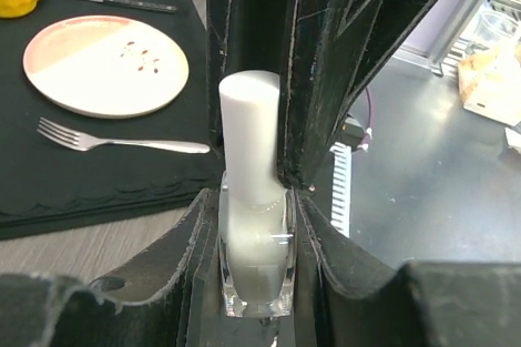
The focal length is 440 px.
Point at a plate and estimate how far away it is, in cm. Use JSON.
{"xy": [103, 67], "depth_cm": 58.3}
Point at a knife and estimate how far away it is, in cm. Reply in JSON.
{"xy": [123, 2], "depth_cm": 69.8}
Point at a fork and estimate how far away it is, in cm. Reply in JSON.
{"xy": [73, 139], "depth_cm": 49.1}
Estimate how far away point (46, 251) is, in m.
0.41
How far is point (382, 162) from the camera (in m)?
0.62
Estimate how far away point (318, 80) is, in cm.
9.4
